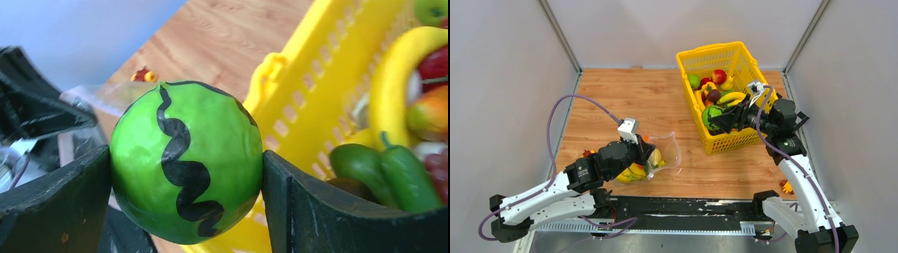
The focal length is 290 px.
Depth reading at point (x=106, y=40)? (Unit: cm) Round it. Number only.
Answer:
78
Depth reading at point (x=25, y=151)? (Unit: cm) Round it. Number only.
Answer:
51
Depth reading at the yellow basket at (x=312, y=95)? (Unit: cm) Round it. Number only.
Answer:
27
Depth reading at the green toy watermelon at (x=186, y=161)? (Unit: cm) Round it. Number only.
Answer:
11
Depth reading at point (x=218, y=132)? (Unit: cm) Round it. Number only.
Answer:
12
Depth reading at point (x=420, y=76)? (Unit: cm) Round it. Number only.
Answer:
31
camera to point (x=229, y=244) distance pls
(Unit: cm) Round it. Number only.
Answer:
21
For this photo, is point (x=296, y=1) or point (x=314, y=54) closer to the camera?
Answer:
point (x=314, y=54)
